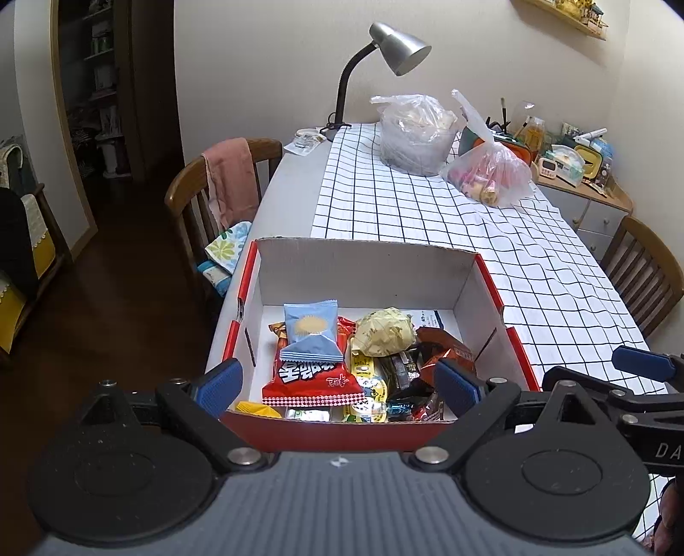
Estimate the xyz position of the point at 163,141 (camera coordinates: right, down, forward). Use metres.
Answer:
(-1.609, -1.318, 2.404)

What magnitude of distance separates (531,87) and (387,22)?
1.979 feet

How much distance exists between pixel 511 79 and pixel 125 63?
2602mm

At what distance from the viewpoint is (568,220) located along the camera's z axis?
37.29 inches

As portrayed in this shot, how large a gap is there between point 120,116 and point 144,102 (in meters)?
0.233

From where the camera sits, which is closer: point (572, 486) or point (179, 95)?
point (572, 486)

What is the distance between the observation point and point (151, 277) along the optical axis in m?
1.453

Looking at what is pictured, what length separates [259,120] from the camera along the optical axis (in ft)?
3.446

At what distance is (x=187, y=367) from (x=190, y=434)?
1.224m

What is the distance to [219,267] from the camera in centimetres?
79.9

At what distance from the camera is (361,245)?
372 millimetres

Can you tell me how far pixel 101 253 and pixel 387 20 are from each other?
1928 mm

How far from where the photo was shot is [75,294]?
4.287 ft

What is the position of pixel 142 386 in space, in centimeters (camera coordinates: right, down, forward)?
(-76.0, 39.3, 102.7)

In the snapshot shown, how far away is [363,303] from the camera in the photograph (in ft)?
1.415

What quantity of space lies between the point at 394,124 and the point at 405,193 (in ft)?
0.672

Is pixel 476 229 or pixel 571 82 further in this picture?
pixel 571 82

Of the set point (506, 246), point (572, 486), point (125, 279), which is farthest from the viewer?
point (125, 279)

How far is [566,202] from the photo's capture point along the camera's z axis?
2.959ft

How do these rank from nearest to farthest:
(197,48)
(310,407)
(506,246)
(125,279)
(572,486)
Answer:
1. (572,486)
2. (310,407)
3. (506,246)
4. (197,48)
5. (125,279)

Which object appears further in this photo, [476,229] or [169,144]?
[169,144]

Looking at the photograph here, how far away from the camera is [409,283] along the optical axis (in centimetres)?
41.0

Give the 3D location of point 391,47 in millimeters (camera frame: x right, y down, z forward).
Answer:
(143, -640, 678)
